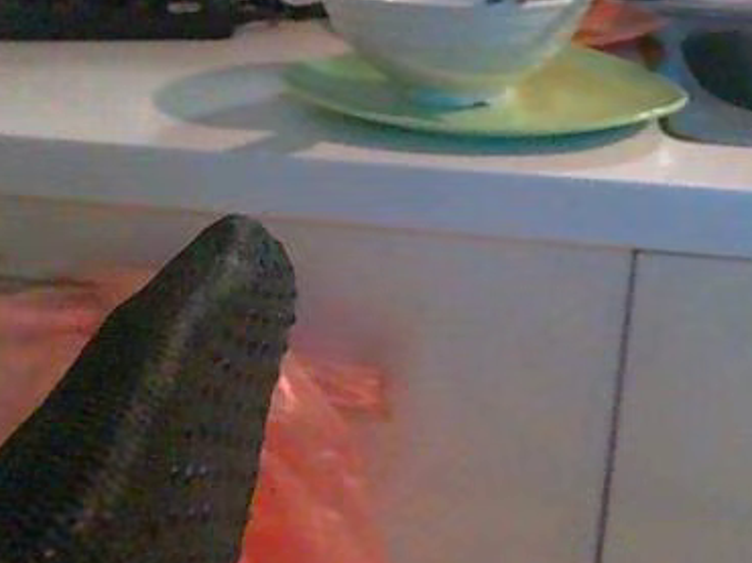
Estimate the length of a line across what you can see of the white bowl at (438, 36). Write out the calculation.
Actual size ≈ 12.7 cm
Endpoints: (342, 36), (570, 36)
Size in pixels = 570 - 342 = 228 px
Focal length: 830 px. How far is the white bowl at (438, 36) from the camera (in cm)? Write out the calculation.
Depth = focal length · actual size / size in pixels = 830 · 12.7 / 228 = 46.2 cm
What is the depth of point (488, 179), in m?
0.404
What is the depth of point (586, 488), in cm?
48.6
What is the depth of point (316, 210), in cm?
42.2
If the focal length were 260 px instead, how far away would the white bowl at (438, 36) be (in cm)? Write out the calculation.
Depth = focal length · actual size / size in pixels = 260 · 12.7 / 228 = 14.5 cm
